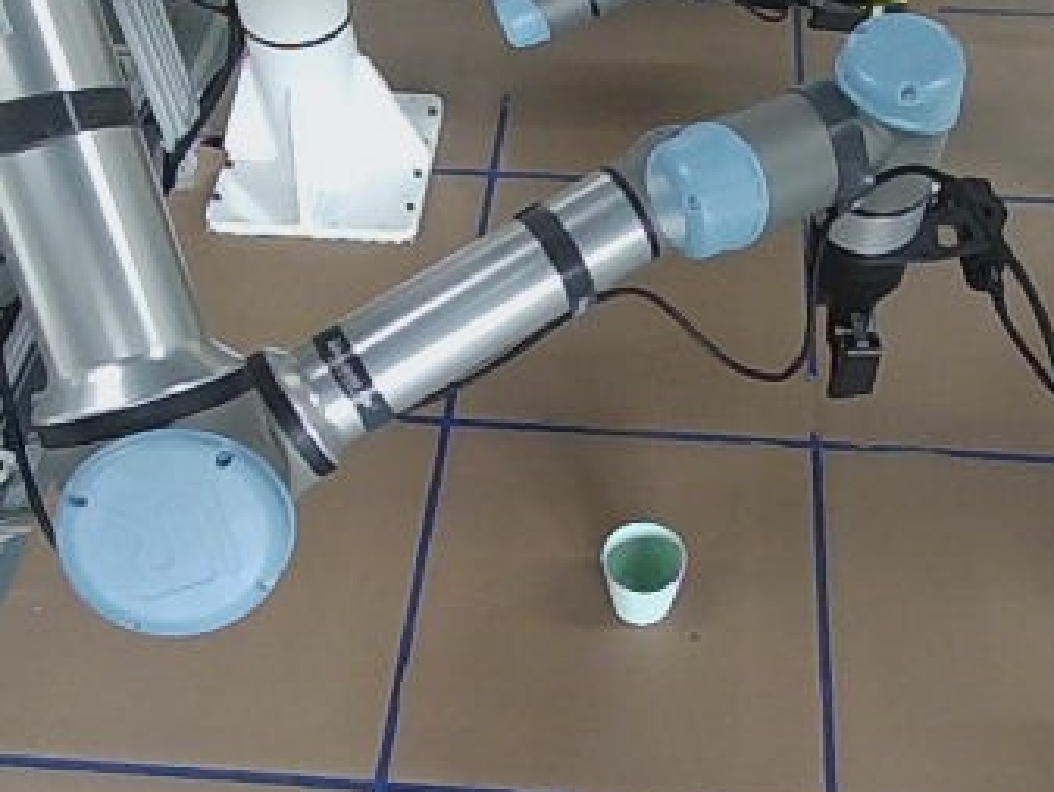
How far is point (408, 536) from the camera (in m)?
1.167
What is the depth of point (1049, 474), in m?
1.216
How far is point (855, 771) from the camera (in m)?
1.028
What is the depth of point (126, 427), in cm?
58.8
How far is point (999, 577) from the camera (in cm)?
114.5
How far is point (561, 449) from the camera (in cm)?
123.0
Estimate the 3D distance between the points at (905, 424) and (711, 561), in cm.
28.2
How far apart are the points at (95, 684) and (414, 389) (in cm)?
51.8
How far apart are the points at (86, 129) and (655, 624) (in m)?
0.699
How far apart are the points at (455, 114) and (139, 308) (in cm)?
102.5
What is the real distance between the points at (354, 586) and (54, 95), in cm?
64.3
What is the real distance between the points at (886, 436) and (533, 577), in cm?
41.2
